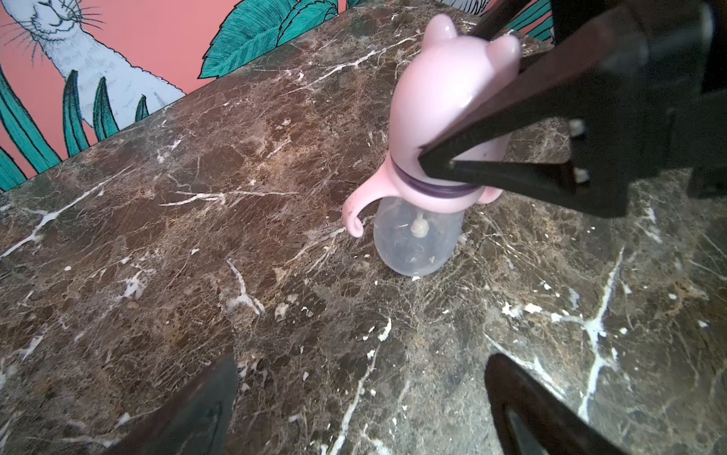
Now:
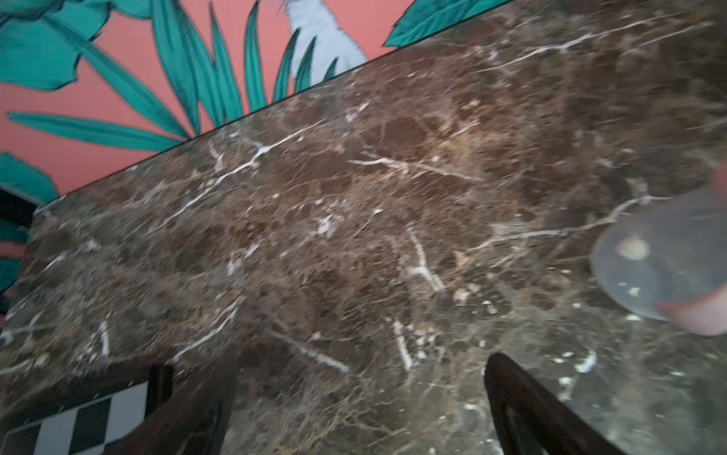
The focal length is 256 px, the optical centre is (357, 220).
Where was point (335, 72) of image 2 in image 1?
[148, 111]
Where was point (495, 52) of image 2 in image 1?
[302, 74]
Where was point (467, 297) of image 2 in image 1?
[286, 310]
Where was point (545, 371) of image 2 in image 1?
[355, 352]
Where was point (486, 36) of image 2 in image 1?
[294, 60]
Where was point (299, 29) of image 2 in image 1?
[75, 71]
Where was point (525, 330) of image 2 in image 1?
[338, 321]
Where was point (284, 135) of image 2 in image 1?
[78, 193]
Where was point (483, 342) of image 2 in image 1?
[302, 348]
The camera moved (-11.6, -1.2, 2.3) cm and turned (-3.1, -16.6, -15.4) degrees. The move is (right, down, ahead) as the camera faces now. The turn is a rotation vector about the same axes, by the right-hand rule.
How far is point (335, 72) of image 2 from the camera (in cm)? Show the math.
Same point in image 1: (148, 111)
Lens distortion: small, but non-square pixels can throw off triangulation
Estimated depth ≈ 46.5 cm
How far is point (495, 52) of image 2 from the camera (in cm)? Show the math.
Same point in image 1: (302, 74)
Lens distortion: small, but non-square pixels can throw off triangulation
Estimated depth ≈ 39.8 cm
